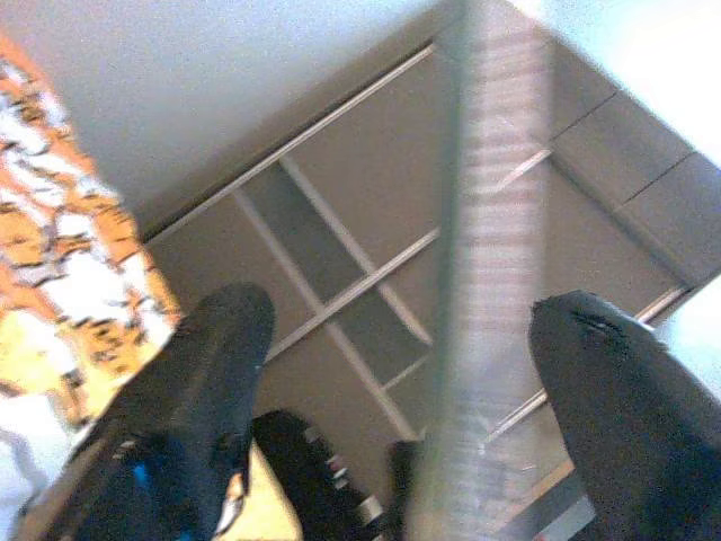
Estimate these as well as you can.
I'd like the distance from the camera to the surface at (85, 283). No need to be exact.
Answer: 65 centimetres
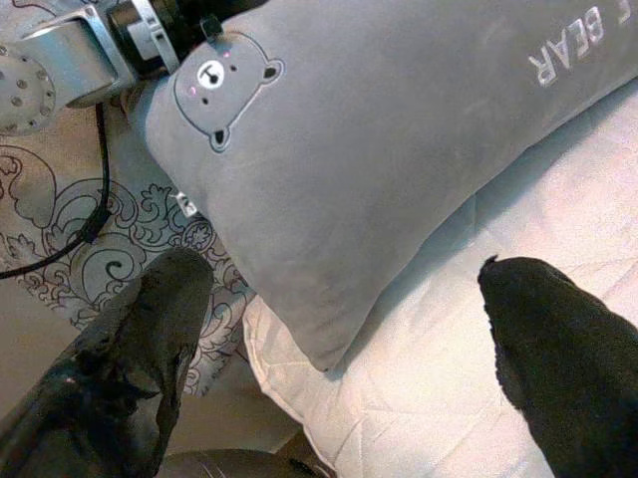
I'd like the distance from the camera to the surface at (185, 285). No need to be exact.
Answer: 8 centimetres
